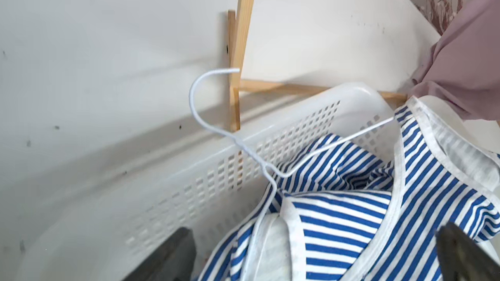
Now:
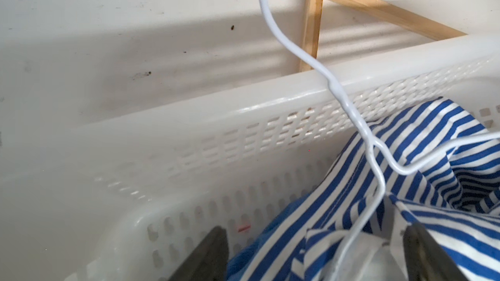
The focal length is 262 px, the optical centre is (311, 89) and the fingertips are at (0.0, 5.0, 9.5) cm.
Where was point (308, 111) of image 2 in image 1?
[230, 161]
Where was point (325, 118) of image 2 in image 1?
[246, 164]
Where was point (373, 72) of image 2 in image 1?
[264, 127]
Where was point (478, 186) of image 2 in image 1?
[362, 182]
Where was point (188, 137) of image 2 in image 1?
[152, 199]
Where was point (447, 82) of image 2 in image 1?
[322, 123]
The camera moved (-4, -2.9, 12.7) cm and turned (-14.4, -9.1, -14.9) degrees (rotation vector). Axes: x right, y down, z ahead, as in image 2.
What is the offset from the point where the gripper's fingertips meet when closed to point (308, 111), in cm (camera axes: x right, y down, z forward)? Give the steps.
In image 1: (230, 161)
Lens distortion: small
With the camera's turn undone = (230, 161) rotated by (14.4, 9.1, 14.9) degrees = (269, 76)
Parallax in x = 269 - 308 = -39 px
Pixels from centre = 269 - 311 = -42 px
Depth = (focal length × move right - pixels from centre × move ahead) / parallax = (262 × (-4) - (-42) × 12.7) / (-39) = (-1048 - (-533.4)) / (-39) = -514.6 / (-39) = 13.2 cm
Right of the camera = (x - centre x) × depth / focal length = (308 - 311) × 13.2 / 262 = -0.2 cm
Down from the camera = (y - centre y) × depth / focal length = (111 - 89) × 13.2 / 262 = 1.1 cm
From the fingertips = (right, down, depth) - fingertips = (-0.2, 1.1, 13.2) - (0.0, 5.0, 9.5) = (-0.2, -3.9, 3.7) cm
Would closing now pinch that exact spot? no
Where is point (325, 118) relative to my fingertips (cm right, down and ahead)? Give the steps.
In image 1: (246, 164)
Lens distortion: small
With the camera's turn undone = (246, 164) rotated by (14.4, 9.1, 14.9) degrees = (282, 83)
Parallax in x = 282 - 325 = -43 px
Pixels from centre = 282 - 311 = -29 px
Depth = (focal length × move right - pixels from centre × move ahead) / parallax = (262 × (-4) - (-29) × 12.7) / (-43) = (-1048 - (-368.3)) / (-43) = -679.7 / (-43) = 15.8 cm
Right of the camera = (x - centre x) × depth / focal length = (325 - 311) × 15.8 / 262 = 0.8 cm
Down from the camera = (y - centre y) × depth / focal length = (118 - 89) × 15.8 / 262 = 1.7 cm
From the fingertips = (right, down, depth) - fingertips = (0.8, 1.7, 15.8) - (0.0, 5.0, 9.5) = (0.8, -3.3, 6.3) cm
Would closing now pinch that exact spot? no
